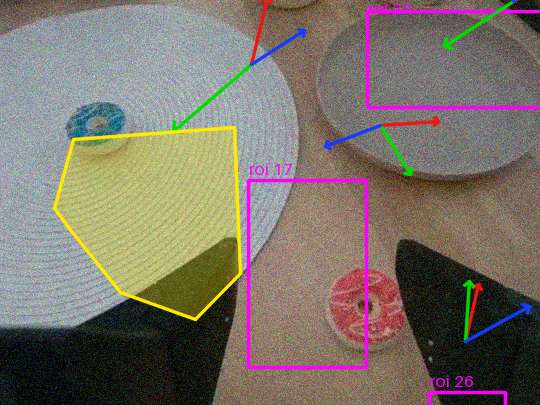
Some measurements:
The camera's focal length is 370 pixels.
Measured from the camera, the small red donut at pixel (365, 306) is 221 mm away.
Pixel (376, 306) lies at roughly 215 mm from the camera.
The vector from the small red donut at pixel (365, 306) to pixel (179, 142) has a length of 196 mm.
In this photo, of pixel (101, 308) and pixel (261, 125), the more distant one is pixel (261, 125).
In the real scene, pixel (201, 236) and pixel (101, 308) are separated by 80 mm, point to point.
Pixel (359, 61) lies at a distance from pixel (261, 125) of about 109 mm.
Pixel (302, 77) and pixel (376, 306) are 214 mm apart.
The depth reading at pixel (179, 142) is 307 mm.
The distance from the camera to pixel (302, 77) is 332 mm.
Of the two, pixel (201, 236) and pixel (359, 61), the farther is pixel (359, 61).
